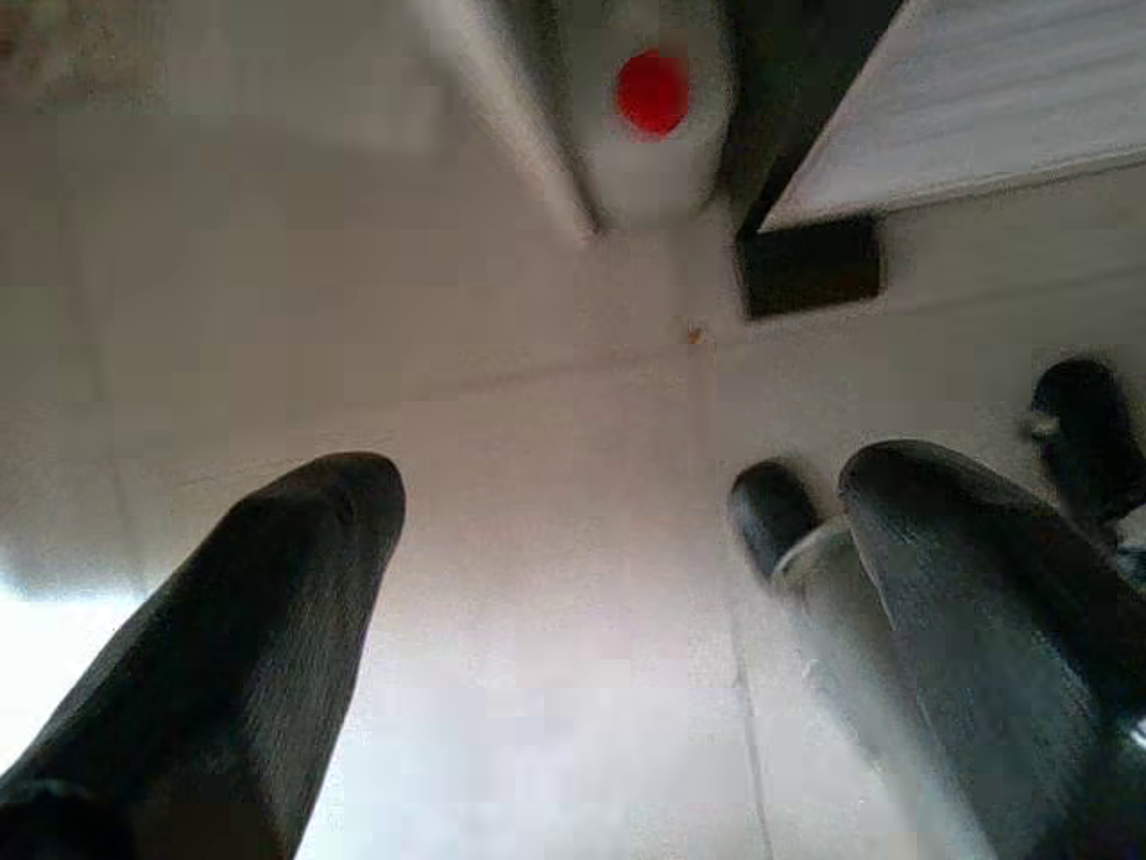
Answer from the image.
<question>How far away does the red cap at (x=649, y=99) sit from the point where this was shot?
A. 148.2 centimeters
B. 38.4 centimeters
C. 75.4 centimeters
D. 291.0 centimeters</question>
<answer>B</answer>
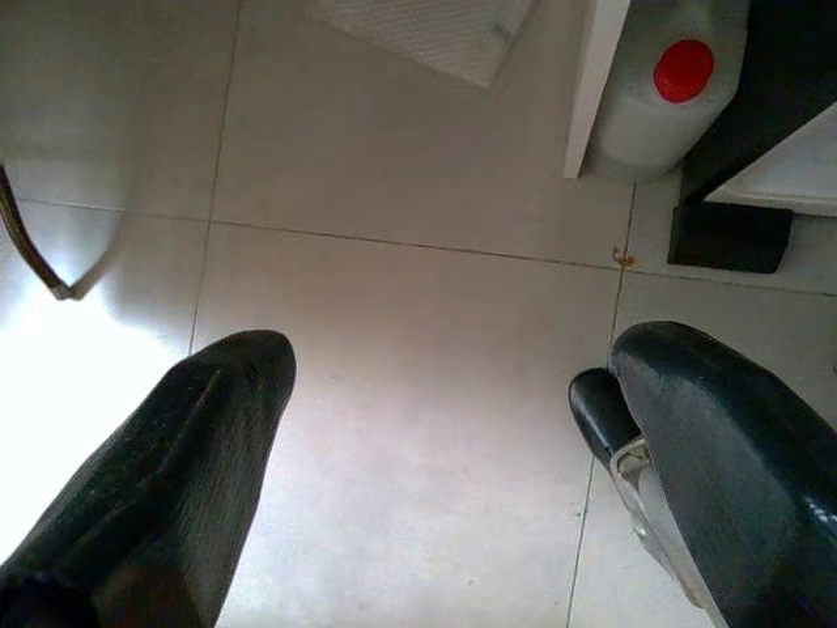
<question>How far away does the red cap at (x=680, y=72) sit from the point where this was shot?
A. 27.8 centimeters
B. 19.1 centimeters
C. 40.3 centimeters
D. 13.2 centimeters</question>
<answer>C</answer>
